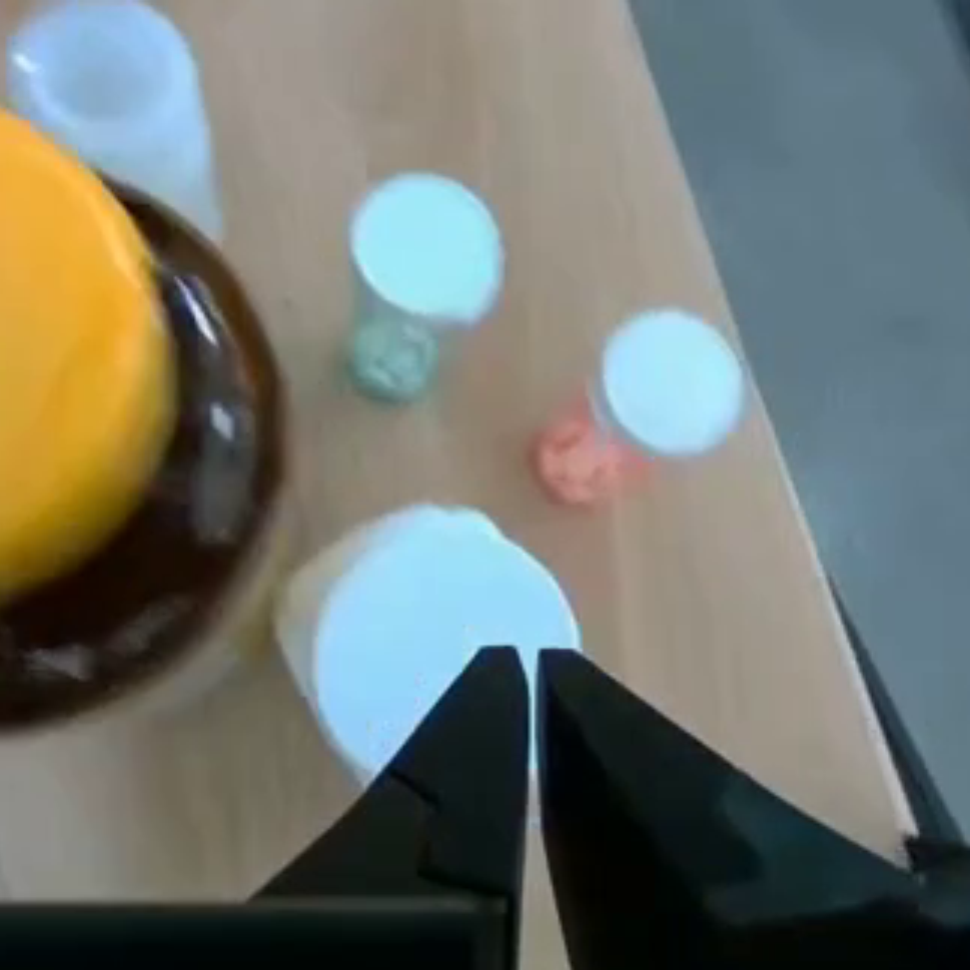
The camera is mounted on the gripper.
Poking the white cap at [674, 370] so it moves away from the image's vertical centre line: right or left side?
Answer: left
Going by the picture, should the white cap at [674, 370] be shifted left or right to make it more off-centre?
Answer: right
